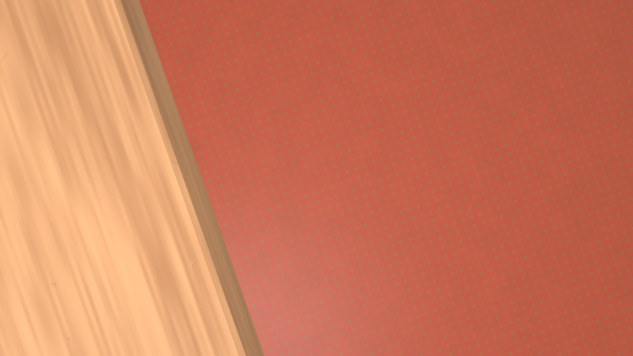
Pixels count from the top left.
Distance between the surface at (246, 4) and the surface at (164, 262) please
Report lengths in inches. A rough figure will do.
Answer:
Roughly 32 inches in a straight line.
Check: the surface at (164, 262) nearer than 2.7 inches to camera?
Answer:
no
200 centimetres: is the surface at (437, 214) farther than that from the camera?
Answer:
no
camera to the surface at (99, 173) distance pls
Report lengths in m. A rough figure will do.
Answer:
It's roughly 0.15 metres from the lens.
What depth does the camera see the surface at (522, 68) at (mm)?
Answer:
Depth: 843 millimetres.
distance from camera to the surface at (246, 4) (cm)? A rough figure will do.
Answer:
Estimated at 83 centimetres.
